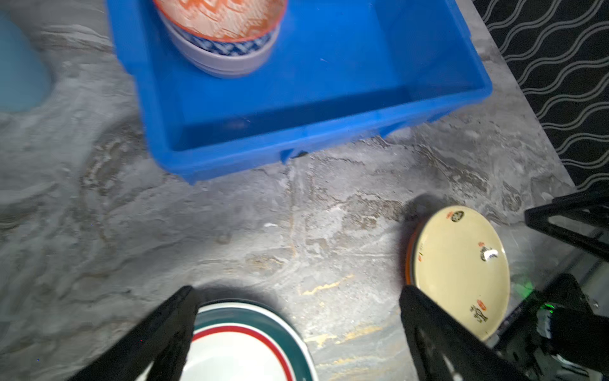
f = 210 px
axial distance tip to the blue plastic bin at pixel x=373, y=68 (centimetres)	31
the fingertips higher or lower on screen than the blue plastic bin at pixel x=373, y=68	lower
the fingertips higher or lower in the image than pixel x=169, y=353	higher
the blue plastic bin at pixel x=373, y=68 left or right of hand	right
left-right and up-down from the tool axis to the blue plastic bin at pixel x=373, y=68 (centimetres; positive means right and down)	[12, -8]
